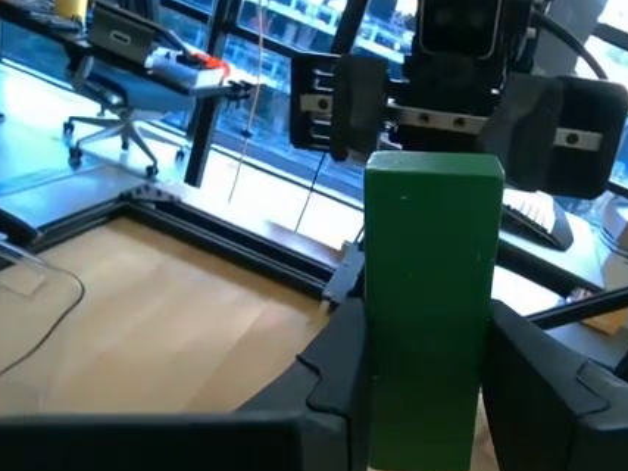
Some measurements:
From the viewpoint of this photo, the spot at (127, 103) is 310.9 centimetres away.
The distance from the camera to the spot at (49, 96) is 373.4 centimetres.
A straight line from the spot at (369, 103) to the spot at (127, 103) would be 316.3 centimetres long.
